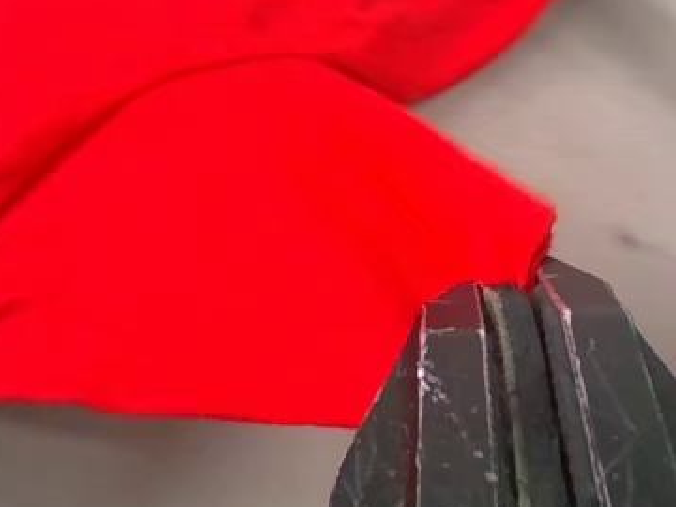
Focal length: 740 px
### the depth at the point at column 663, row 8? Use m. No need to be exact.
It's 0.31 m away.

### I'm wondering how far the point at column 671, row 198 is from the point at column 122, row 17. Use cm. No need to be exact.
About 17 cm, straight-line.

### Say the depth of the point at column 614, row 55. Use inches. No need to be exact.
Approximately 11 in.

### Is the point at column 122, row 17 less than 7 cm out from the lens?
No

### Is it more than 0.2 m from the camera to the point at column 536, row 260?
No

